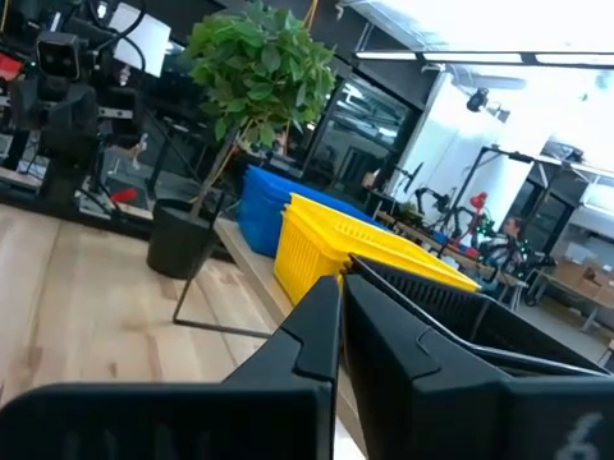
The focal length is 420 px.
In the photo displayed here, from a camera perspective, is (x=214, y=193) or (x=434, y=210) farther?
(x=434, y=210)

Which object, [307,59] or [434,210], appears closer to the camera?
[307,59]

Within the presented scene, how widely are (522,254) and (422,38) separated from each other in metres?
2.486

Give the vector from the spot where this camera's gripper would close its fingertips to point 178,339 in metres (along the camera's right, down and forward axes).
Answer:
(-0.162, 0.110, 0.383)

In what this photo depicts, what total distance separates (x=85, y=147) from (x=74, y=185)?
0.072m

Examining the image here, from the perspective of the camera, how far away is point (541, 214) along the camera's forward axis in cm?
452.3

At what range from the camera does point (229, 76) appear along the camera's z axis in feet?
1.808

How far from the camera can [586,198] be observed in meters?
4.515

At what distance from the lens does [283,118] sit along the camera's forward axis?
0.601 meters

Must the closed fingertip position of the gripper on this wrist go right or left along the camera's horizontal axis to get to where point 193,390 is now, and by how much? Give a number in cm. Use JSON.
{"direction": "left", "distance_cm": 2.1}

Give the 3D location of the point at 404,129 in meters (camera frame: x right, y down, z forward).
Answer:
(1.089, -1.115, 4.655)

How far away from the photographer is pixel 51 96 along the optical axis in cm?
51.1

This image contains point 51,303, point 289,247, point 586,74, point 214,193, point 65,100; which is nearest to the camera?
point 289,247

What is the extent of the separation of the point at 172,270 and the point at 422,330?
0.609m

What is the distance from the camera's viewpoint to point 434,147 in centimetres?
457.8

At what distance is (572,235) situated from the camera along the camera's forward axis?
4.529m

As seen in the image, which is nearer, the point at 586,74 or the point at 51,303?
the point at 51,303

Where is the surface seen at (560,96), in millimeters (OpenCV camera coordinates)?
(2634, -1385, 4297)

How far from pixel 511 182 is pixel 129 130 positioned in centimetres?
455.5

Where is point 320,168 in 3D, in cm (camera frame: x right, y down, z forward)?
(14.5, -66.0, 448.6)

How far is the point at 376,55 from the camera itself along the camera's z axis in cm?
449.2

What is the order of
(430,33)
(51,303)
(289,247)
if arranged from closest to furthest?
(289,247) < (51,303) < (430,33)

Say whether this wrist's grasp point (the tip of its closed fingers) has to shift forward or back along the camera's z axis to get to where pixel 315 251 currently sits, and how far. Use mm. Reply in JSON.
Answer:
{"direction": "forward", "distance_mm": 206}

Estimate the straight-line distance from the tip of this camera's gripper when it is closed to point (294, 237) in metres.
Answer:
0.244

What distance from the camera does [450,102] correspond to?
455.1 centimetres

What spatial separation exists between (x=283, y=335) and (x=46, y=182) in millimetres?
715

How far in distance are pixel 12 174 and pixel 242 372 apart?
79.6 centimetres
